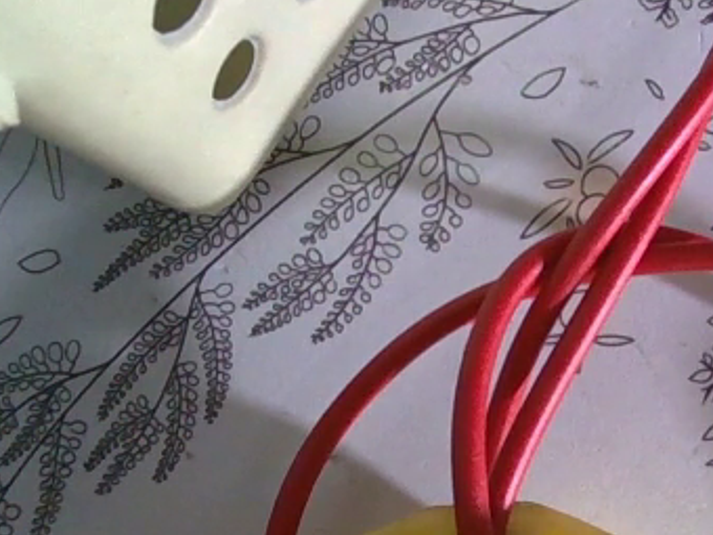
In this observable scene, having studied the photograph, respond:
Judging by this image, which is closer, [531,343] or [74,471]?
[531,343]

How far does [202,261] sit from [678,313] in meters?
0.061

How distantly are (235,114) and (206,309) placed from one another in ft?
0.095

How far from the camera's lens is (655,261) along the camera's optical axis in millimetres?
93

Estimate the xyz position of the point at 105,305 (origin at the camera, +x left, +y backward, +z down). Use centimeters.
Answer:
(3.2, -11.1, 0.5)

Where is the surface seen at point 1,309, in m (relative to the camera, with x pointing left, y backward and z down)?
(0.046, -0.113, 0.005)

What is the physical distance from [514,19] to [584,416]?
0.053 meters

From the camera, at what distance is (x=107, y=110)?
0.233 feet

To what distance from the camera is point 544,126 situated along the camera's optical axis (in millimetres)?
104

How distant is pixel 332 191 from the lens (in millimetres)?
108

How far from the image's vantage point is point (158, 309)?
10.9cm

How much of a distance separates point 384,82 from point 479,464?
54 mm

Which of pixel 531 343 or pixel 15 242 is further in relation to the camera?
pixel 15 242

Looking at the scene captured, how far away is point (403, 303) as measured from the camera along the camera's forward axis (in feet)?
0.338

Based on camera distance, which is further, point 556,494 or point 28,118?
point 556,494

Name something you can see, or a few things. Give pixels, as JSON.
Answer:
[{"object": "red cable", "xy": [684, 145]}]

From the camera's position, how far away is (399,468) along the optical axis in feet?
0.326

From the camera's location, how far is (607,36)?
0.344ft
